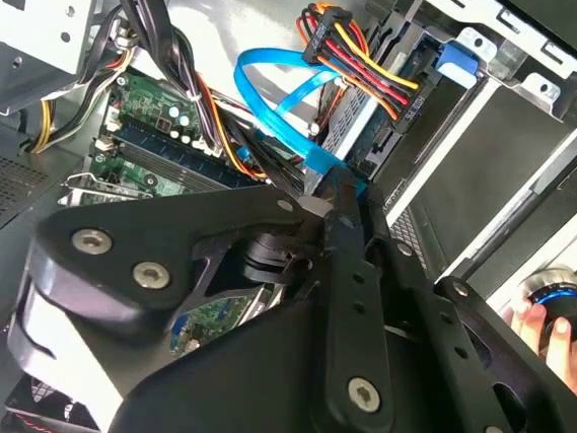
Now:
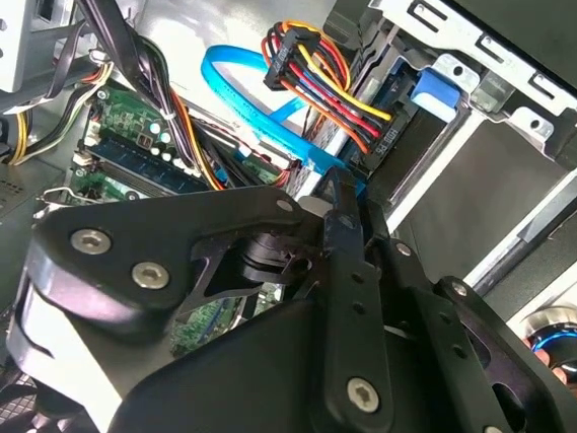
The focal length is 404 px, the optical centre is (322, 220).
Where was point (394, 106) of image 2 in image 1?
[421, 76]
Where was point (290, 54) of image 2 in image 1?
[328, 31]
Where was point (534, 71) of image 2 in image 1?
[546, 40]
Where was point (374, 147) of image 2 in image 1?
[404, 113]
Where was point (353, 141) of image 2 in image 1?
[380, 112]
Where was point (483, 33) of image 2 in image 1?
[503, 8]
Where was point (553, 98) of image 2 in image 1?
[561, 63]
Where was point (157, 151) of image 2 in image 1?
[176, 134]
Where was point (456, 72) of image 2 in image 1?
[477, 43]
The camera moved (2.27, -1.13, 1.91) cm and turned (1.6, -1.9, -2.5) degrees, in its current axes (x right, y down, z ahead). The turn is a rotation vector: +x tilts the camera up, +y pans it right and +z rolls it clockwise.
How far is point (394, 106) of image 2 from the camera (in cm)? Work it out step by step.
Match in image 1: (421, 76)
Lens distortion: small
With the camera's turn undone = (421, 76) rotated by (-1.6, 1.9, 2.5) degrees = (440, 92)
Parallax in x = 440 - 394 = 46 px
Pixels from centre = 440 - 322 = 118 px
Depth = (focal length * move right - pixels from centre * move ahead) / parallax = (404 * 2.27 - 118 * 1.91) / 46 = (917.08 - 225.38) / 46 = 691.7 / 46 = 15.0 cm
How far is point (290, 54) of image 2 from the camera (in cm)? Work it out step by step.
Match in image 1: (328, 31)
Lens distortion: small
With the camera's turn undone = (328, 31) rotated by (-1.6, 1.9, 2.5) degrees = (349, 45)
Parallax in x = 349 - 290 = 59 px
Pixels from centre = 349 - 322 = 27 px
Depth = (focal length * move right - pixels from centre * move ahead) / parallax = (404 * 2.27 - 27 * 1.91) / 59 = (917.08 - 51.57) / 59 = 865.51 / 59 = 14.7 cm
